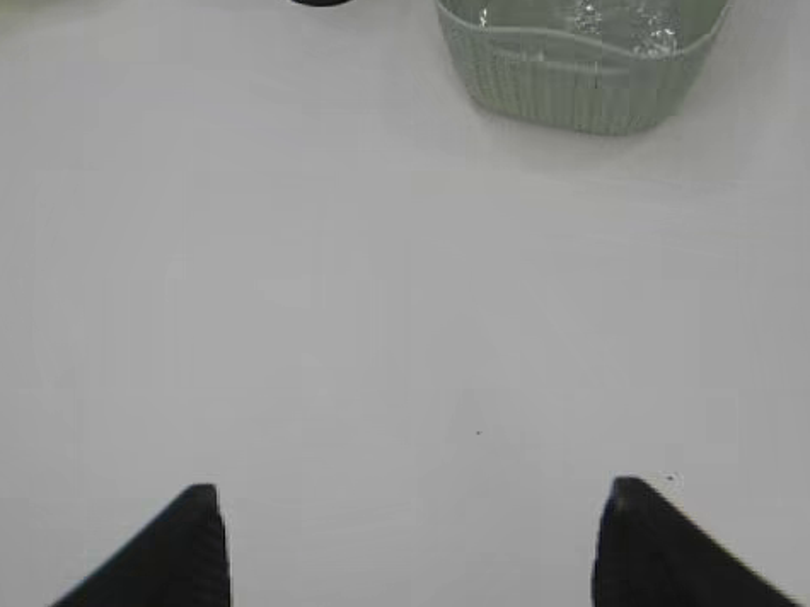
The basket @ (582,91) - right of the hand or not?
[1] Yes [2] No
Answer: [1]
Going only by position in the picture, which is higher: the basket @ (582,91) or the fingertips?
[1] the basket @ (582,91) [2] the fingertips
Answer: [1]
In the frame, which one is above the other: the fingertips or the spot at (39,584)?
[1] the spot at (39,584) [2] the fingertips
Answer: [2]
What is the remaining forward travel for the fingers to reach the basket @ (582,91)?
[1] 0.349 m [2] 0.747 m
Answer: [1]
